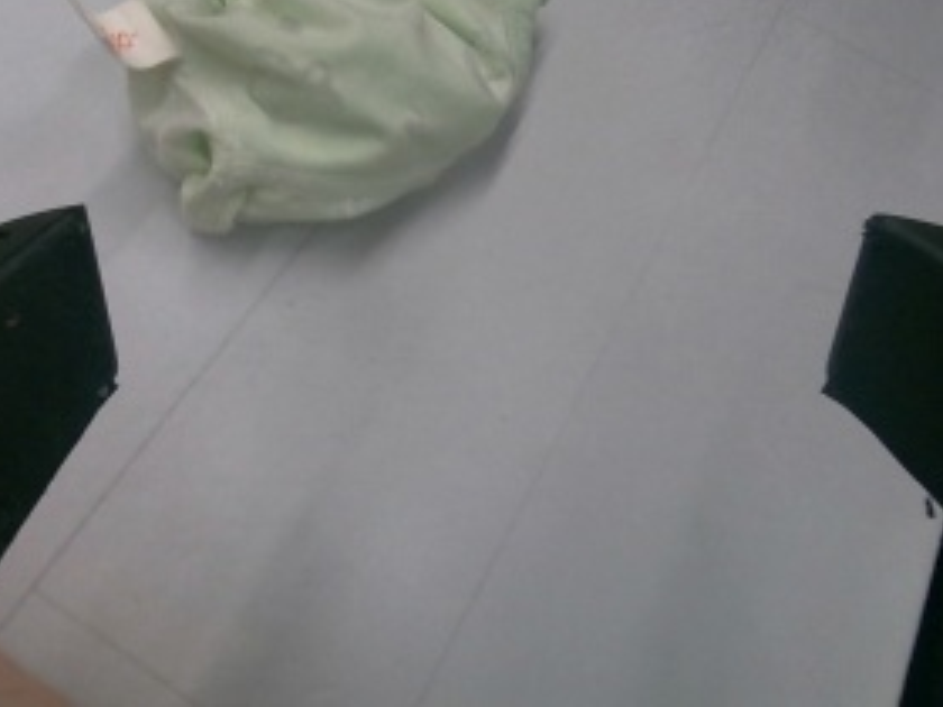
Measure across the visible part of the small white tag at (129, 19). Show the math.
Physical span: about 1.6 cm
Edges: (101, 42), (146, 7)
Span in pixels = sqrt((146 - 101)^2 + (42 - 7)^2) = 57 px
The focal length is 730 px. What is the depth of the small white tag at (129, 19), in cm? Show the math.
Distance = focal length * physical span / span in pixels = 730 * 1.6 / 57 = 20.5 cm
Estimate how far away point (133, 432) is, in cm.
18.8
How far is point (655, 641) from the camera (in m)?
0.185
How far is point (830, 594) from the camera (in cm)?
19.6
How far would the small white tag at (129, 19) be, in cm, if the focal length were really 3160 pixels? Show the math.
Distance = focal length * physical span / span in pixels = 3160 * 1.6 / 57 = 88.7 cm
